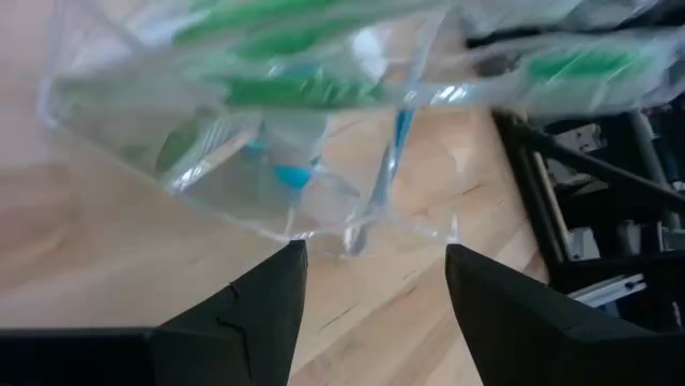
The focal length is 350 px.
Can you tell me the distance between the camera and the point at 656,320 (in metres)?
0.635

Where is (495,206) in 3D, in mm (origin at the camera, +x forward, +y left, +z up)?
(438, -189, -13)

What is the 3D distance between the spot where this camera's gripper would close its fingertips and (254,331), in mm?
53

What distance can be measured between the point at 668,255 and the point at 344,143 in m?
0.447

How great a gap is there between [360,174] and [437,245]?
109 mm

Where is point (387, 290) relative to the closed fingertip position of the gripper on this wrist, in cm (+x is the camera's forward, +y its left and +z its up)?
(14.7, -2.1, -5.0)

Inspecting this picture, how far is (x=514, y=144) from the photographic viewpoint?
0.508 meters

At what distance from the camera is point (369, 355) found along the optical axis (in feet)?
0.751

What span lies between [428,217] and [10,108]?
0.933 ft

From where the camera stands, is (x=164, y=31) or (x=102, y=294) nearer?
(x=102, y=294)

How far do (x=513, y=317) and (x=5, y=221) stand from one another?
16.6 centimetres

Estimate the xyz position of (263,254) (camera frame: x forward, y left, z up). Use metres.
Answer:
(0.193, 0.046, -0.033)

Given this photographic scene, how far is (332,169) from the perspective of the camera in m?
0.248

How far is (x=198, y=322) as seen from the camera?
0.061m

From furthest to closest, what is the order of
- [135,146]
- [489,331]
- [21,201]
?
[135,146], [21,201], [489,331]

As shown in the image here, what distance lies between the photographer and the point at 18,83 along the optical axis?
135 mm

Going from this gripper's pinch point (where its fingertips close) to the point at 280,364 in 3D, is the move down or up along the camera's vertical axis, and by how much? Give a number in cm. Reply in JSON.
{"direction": "down", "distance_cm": 2.0}

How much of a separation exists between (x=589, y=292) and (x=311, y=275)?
0.423 metres

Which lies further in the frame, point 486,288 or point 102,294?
point 102,294

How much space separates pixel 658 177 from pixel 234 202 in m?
0.865

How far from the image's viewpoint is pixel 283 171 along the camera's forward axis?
212 mm

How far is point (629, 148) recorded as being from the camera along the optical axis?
0.710 metres

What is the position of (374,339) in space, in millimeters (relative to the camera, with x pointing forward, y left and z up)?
(235, -19, -97)

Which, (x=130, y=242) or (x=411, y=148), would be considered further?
(x=411, y=148)

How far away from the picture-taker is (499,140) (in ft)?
1.662

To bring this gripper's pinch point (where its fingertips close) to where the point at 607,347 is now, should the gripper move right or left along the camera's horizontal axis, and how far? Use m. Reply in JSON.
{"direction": "right", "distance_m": 0.027}

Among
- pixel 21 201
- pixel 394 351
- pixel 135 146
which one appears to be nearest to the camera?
pixel 21 201
